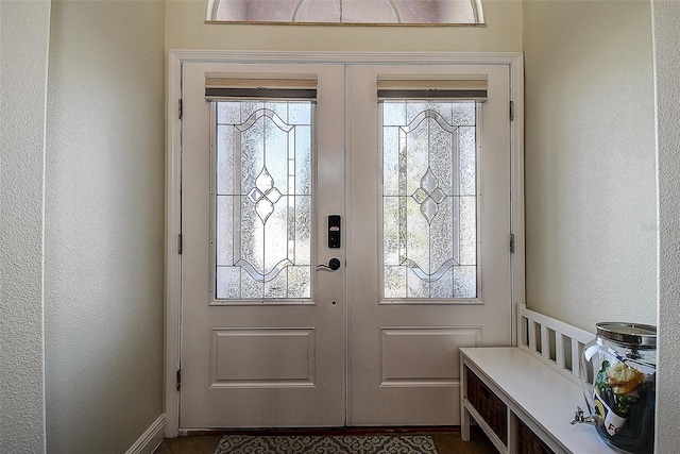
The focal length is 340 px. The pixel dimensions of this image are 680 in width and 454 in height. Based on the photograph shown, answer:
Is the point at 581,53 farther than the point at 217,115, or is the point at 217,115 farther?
the point at 217,115

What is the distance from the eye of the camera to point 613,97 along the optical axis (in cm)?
135

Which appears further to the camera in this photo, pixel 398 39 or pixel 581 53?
pixel 398 39

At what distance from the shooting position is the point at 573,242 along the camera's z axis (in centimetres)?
156

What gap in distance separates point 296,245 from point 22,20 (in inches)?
53.6

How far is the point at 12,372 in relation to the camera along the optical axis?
3.24 ft

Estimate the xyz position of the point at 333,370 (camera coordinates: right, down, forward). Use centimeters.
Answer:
(-4, 81, 193)

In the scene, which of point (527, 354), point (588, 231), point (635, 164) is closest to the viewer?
point (635, 164)

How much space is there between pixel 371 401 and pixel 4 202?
1827 millimetres

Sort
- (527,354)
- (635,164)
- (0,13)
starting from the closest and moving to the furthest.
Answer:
(0,13)
(635,164)
(527,354)

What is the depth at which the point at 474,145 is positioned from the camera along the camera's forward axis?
1.96 m

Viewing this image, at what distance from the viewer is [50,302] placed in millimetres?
1198

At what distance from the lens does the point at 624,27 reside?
1.30 metres

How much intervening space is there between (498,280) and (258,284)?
4.49 ft

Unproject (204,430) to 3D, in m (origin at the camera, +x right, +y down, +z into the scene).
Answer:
(-0.76, 1.14, 1.92)

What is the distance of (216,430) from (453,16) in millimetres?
2742

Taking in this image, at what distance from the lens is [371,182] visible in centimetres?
194

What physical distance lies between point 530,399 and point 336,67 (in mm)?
1864

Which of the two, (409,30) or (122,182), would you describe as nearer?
(122,182)

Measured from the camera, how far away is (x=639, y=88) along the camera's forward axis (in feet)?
4.05

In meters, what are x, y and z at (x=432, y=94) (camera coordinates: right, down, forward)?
(0.52, -0.75, 1.92)

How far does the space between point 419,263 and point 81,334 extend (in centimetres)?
160

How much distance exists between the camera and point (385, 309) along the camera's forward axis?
1946 mm
